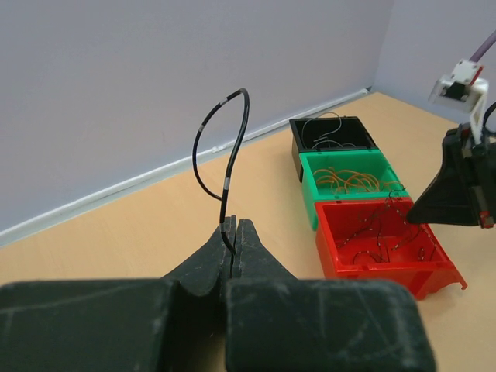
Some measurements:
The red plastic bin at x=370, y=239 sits 48.0 centimeters from the camera.
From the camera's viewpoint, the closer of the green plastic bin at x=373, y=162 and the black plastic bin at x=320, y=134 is the green plastic bin.
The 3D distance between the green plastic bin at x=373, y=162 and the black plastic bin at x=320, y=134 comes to 13.1 centimeters.
